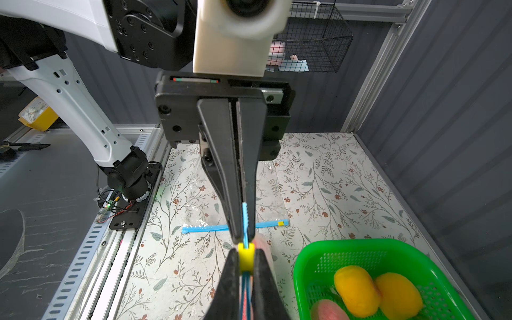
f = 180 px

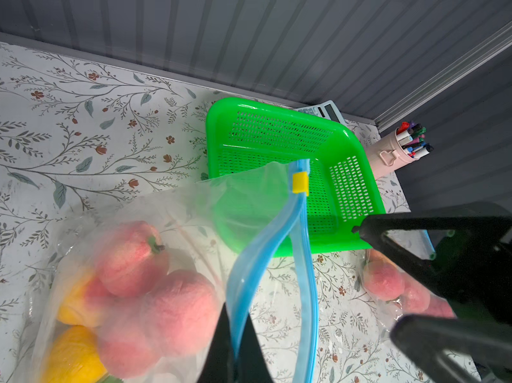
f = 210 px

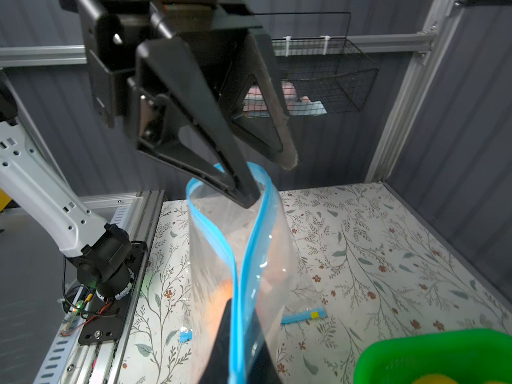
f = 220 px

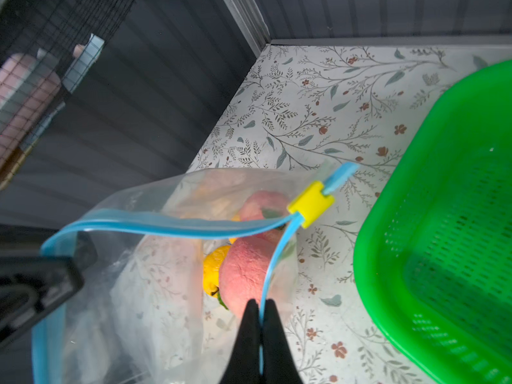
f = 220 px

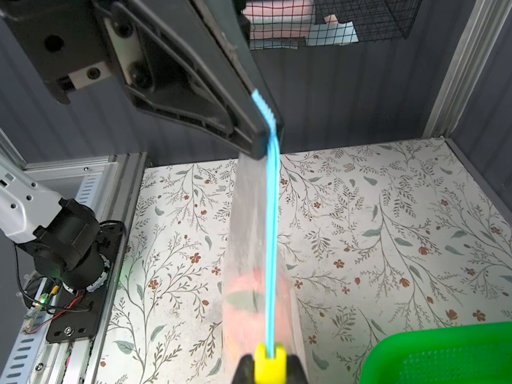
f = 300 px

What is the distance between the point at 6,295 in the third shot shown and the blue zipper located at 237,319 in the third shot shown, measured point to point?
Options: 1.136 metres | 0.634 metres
0.634 metres
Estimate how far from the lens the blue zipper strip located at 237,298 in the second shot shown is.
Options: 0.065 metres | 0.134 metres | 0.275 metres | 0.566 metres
0.065 metres
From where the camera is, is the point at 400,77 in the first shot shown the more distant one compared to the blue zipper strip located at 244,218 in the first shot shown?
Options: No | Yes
Yes
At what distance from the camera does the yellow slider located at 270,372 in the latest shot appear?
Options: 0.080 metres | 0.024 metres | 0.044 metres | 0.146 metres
0.080 metres
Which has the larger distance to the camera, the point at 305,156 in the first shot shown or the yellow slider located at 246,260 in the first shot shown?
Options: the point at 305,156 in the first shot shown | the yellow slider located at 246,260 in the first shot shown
the point at 305,156 in the first shot shown
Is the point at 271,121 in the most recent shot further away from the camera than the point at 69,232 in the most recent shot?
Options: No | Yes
No
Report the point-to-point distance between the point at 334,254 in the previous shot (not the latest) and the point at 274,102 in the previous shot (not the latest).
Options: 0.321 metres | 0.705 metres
0.321 metres
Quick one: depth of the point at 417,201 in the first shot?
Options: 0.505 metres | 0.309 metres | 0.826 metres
0.505 metres
